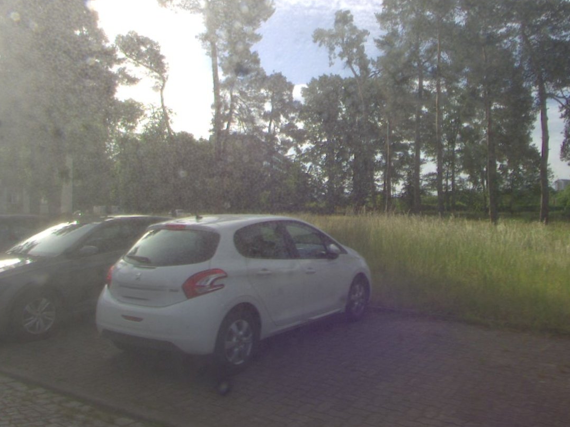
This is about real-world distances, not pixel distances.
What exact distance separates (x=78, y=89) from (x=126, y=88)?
16.5 feet

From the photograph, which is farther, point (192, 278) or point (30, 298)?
point (30, 298)

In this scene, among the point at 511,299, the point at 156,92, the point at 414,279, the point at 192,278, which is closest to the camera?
the point at 192,278

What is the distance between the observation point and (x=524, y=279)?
8.00 m

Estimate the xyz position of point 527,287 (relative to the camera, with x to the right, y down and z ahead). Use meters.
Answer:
(3.64, 1.06, 7.71)

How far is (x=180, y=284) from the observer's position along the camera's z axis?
490 cm

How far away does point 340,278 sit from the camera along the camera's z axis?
6.72 metres

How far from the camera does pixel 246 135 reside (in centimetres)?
6644

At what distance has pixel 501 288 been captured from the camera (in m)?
7.89

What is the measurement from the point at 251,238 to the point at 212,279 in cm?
88

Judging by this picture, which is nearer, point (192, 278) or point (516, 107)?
point (192, 278)

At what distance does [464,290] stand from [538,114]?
38.2 metres

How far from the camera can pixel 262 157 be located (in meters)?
64.5

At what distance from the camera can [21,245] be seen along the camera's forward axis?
769 cm

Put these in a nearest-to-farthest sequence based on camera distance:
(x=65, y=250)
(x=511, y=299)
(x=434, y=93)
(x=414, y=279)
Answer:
(x=65, y=250) → (x=511, y=299) → (x=414, y=279) → (x=434, y=93)

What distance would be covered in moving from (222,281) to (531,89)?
4184 centimetres

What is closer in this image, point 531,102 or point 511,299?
point 511,299

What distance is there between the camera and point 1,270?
631 cm

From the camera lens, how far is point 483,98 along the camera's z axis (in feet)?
155

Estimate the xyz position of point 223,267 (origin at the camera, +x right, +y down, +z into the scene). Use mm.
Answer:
(-592, 496, 5038)

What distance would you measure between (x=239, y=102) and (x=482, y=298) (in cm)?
5780

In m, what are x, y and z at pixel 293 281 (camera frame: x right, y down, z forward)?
(0.10, 0.73, 5.83)

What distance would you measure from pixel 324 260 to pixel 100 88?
18.6 m
